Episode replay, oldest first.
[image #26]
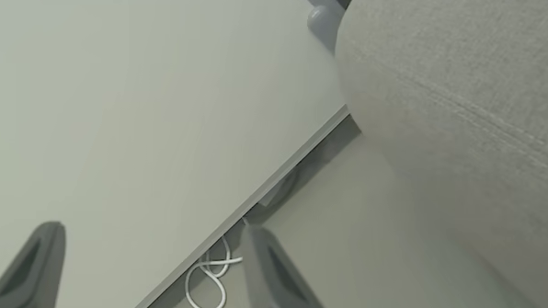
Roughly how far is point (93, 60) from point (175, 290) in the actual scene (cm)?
54.5 centimeters.

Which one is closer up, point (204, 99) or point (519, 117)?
Point (519, 117).

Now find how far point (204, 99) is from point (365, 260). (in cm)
35.4 centimeters.

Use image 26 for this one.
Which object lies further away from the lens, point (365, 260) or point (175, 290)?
Point (175, 290).

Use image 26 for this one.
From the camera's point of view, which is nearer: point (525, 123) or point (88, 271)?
Point (525, 123).

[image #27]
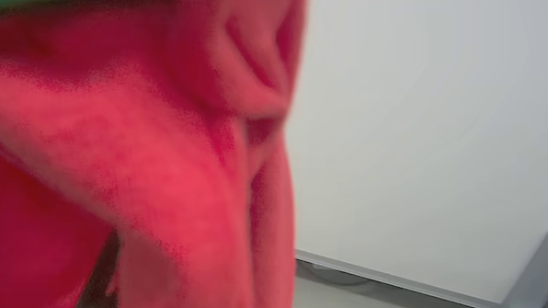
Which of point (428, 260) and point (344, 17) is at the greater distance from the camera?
Point (428, 260).

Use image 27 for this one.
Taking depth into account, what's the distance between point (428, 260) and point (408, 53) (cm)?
32.1 centimeters.

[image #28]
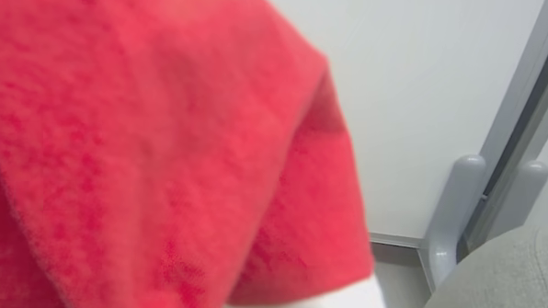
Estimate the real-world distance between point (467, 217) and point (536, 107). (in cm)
18.9 centimeters.

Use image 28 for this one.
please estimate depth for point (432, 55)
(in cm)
64.7 centimeters.

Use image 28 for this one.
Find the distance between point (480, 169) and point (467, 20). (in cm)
21.5 centimeters.

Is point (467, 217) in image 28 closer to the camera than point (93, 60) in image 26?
No.

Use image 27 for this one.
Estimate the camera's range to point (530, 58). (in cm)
59.4 centimeters.

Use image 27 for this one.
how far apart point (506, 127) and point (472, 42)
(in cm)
11.8 centimeters.

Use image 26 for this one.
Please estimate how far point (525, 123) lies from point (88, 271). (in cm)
75.7 centimeters.

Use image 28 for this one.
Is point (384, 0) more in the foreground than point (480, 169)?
Yes.

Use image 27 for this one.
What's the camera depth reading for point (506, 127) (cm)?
63.4 centimeters.

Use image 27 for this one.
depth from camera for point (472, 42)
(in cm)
59.6 centimeters.

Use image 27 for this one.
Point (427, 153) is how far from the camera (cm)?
66.8 centimeters.

